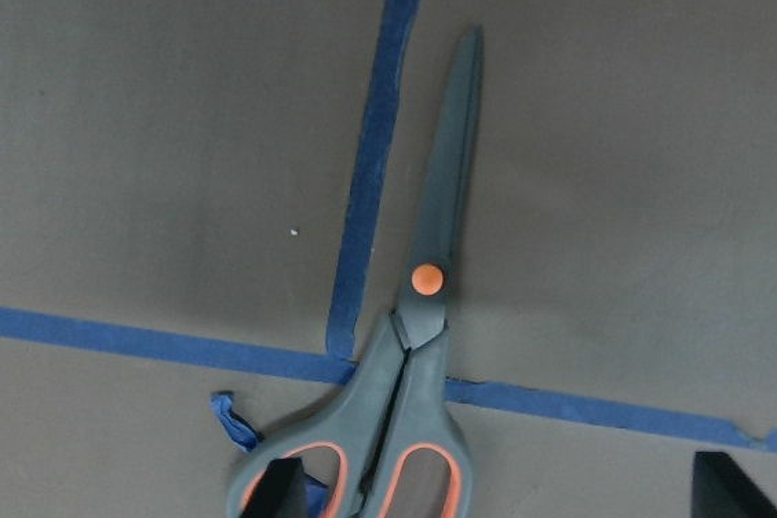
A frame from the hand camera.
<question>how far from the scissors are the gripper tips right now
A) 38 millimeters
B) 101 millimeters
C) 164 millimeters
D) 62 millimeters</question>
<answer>D</answer>
